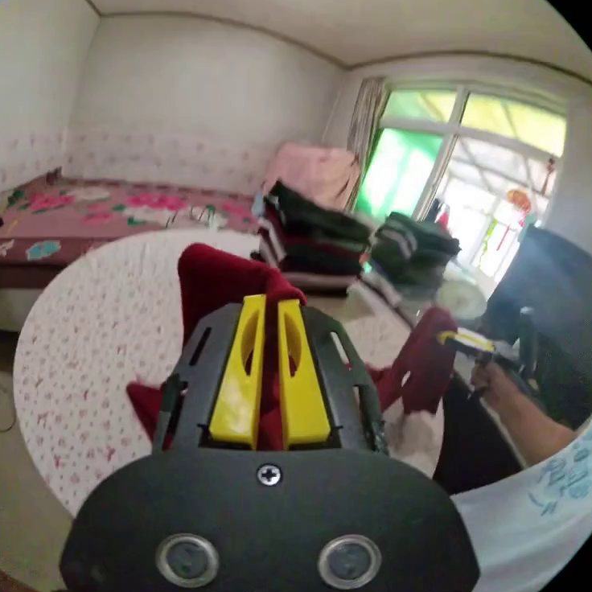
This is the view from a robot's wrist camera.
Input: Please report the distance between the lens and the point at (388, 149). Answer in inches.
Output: 80.9 in.
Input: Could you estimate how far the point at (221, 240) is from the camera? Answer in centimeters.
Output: 105.7 cm.
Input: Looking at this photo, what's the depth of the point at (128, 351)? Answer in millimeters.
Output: 403 mm.
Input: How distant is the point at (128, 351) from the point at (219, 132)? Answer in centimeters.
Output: 280.6 cm.
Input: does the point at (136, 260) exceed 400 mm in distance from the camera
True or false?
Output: True.
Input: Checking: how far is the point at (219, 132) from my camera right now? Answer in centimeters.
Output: 220.3 cm.
